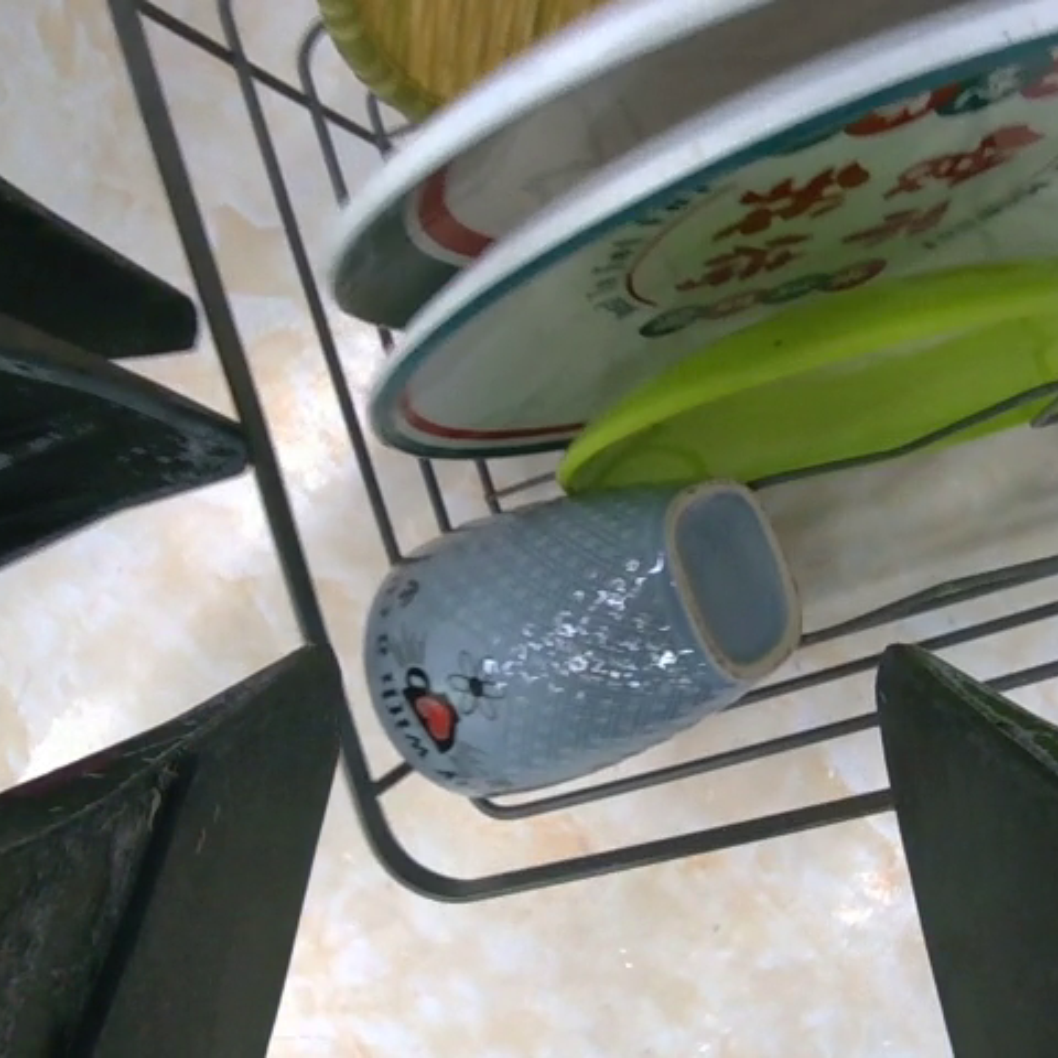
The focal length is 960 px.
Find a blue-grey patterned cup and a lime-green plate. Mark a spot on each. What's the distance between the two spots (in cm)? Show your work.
Blue-grey patterned cup: at (585, 618), depth ≈ 19.8 cm
Lime-green plate: at (845, 384), depth ≈ 20.9 cm
Difference in the image plane ≈ 7.6 cm
Depth difference = 20.9 − 19.8 = 1.1 cm
Straight-line distance = √(difference in the image plane² + depth difference²) = √(7.6² + 1.1²) = 7.7 cm
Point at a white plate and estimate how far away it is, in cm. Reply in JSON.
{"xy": [1041, 126], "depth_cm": 17.6}
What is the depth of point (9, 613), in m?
0.36
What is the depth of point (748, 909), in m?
0.31
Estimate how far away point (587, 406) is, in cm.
23.8
